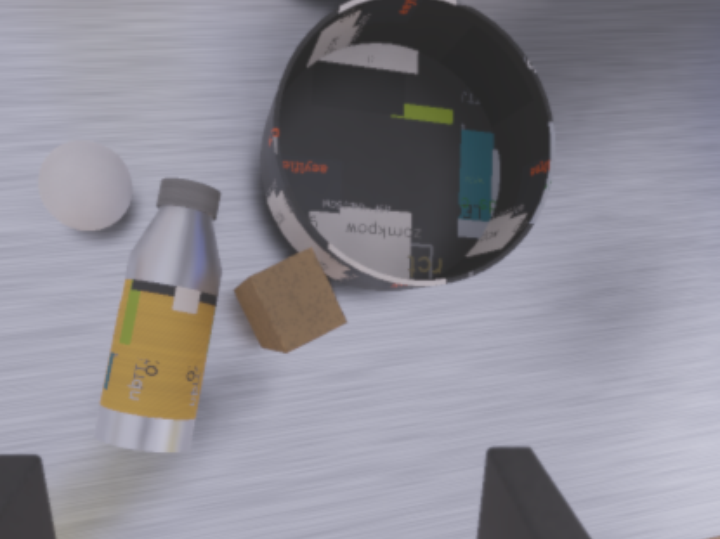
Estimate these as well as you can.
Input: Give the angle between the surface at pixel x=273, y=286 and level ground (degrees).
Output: Roughly 0 deg.
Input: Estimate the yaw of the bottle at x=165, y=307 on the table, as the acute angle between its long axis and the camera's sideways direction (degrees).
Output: Roughly 80 deg.
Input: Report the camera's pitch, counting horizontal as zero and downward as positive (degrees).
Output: Roughly 72 deg.
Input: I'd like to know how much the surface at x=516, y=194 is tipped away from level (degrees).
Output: Roughly 89 deg.
